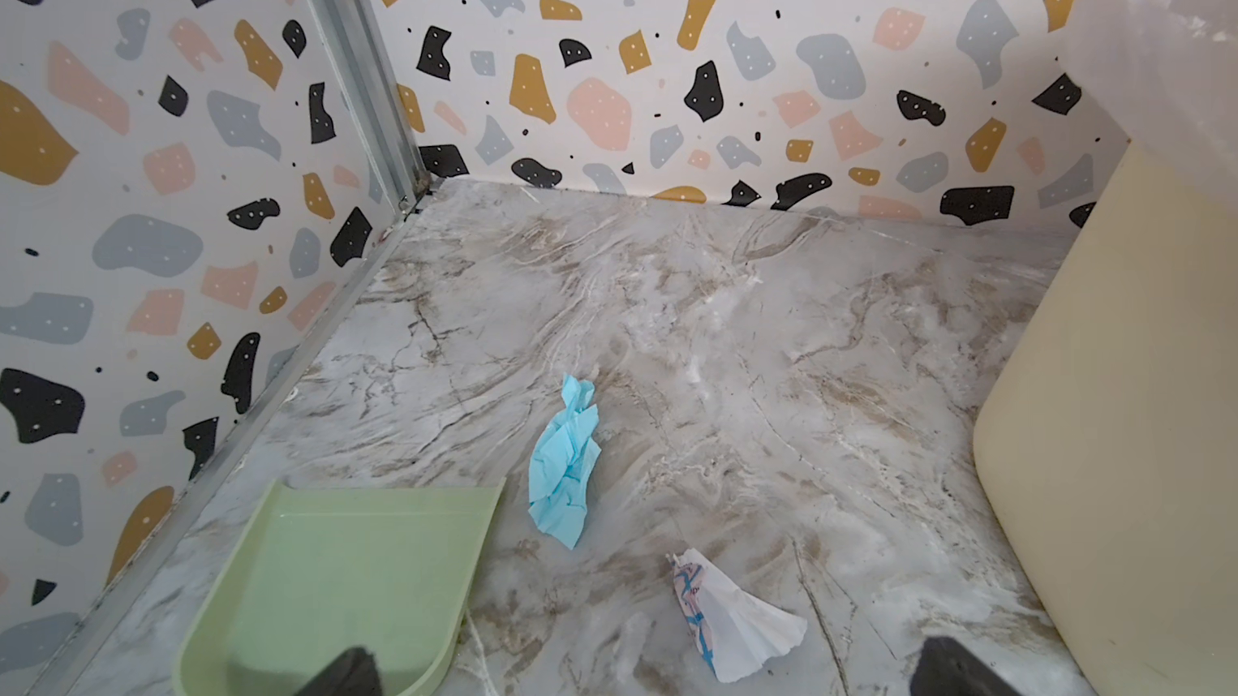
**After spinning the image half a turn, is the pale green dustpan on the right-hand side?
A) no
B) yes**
B

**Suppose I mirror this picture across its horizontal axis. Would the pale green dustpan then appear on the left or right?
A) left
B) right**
A

